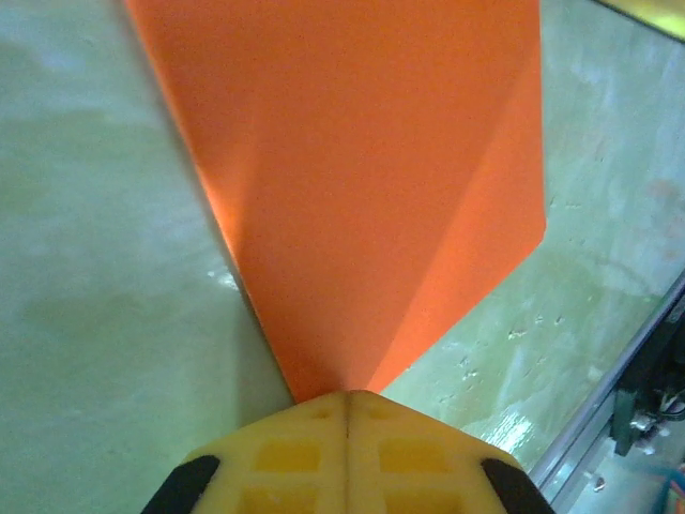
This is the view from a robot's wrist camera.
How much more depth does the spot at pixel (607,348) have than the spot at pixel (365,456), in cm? 16.2 cm
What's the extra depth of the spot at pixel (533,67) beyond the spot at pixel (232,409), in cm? 3.5 cm
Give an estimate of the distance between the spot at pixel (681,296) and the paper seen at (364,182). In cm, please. 34.8 cm
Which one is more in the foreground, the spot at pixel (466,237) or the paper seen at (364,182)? the paper seen at (364,182)
